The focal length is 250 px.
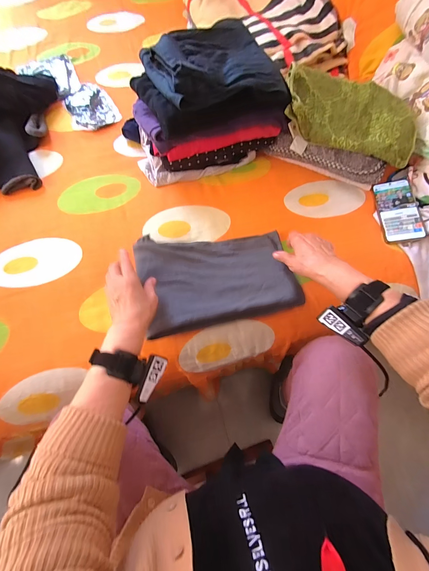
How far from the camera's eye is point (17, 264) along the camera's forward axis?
530 mm

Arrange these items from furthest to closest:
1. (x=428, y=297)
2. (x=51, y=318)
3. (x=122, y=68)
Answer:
(x=122, y=68) → (x=428, y=297) → (x=51, y=318)

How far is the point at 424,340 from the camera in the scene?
28.5 centimetres

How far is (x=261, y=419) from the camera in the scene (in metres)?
0.977

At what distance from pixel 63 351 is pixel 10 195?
0.424m

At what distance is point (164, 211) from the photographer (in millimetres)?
584

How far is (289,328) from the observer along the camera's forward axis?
51.9 cm

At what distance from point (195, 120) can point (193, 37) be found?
0.163 metres

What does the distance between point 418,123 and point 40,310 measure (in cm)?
94.5

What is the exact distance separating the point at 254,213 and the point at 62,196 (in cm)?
46.1

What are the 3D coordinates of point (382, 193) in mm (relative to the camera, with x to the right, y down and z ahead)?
(410, -225, 617)

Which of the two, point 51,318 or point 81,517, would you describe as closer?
point 81,517

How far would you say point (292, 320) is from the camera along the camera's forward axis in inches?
20.26

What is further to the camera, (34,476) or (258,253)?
(258,253)

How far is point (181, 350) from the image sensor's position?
0.484 metres

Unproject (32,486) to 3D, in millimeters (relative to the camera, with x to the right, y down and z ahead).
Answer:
(-174, 193, 242)

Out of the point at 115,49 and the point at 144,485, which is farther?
the point at 115,49

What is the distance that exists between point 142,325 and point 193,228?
0.279 metres

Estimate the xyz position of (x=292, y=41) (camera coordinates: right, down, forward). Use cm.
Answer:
(23.0, -72.4, 74.9)

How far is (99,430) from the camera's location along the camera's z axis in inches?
11.35

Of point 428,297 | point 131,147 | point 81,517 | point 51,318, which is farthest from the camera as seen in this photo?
point 131,147

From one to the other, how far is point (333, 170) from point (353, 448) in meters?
0.570

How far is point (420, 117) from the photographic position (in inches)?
23.90
